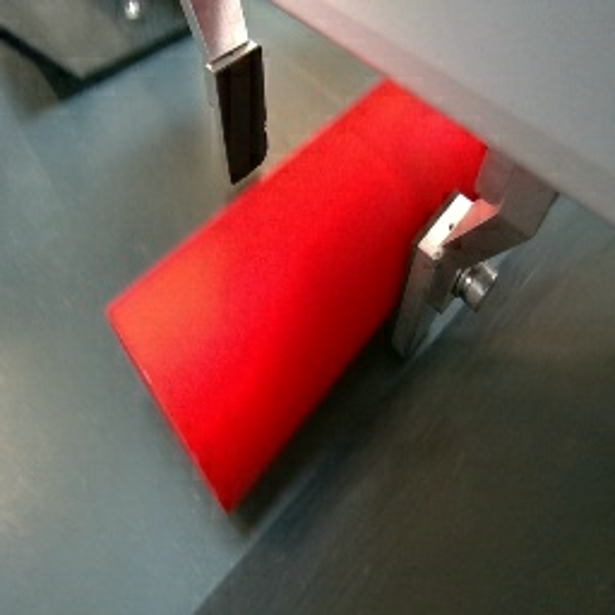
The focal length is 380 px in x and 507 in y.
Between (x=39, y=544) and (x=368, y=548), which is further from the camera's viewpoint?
(x=39, y=544)

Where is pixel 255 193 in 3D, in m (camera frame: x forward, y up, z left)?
(0.122, 0.028, 0.015)

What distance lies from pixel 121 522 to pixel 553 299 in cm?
13.3

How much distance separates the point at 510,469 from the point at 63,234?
6.86 inches

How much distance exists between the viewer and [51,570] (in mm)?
104

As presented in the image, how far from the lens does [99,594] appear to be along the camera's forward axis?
10.1 cm

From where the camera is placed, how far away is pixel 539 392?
8.1cm

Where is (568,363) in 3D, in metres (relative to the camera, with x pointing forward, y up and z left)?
(0.083, -0.009, -0.060)

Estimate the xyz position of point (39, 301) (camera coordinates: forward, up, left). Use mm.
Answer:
(144, 2, 101)

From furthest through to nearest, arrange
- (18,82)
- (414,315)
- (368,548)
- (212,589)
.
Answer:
(18,82) > (414,315) > (212,589) > (368,548)

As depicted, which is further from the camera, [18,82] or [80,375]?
[18,82]

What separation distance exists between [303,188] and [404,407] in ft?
0.19

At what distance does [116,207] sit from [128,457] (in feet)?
0.29

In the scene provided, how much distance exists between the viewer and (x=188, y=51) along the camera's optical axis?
0.23 metres

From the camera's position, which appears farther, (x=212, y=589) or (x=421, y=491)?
(x=212, y=589)

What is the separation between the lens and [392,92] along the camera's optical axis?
5.58 inches

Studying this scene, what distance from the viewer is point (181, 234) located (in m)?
0.16

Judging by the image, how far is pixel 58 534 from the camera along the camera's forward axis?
108mm

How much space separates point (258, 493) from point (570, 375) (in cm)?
8.4

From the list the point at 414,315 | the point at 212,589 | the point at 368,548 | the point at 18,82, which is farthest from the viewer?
the point at 18,82

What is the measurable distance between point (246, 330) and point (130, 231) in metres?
0.09

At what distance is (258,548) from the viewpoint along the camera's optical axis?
0.10m

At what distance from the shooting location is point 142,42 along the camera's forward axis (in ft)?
0.72
